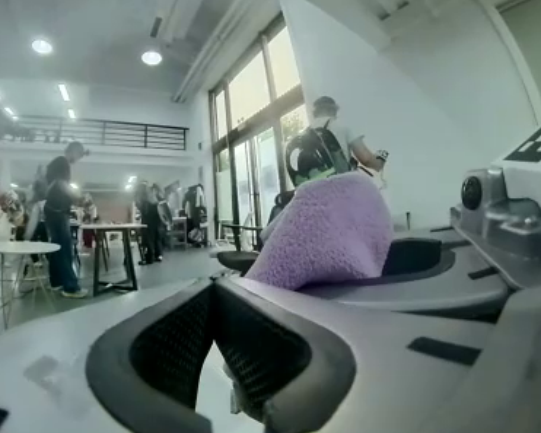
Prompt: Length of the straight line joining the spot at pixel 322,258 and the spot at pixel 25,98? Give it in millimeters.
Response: It comes to 7297 millimeters.

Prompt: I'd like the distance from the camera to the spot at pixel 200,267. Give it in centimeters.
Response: It's roughly 323.1 centimeters from the lens.

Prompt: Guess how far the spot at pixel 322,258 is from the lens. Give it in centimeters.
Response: Maybe 11.2 centimeters.

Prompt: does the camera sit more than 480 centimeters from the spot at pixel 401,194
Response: nope

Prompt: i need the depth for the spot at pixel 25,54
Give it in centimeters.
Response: Its depth is about 218.3 centimeters.

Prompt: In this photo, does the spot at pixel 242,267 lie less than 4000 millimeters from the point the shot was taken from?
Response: yep

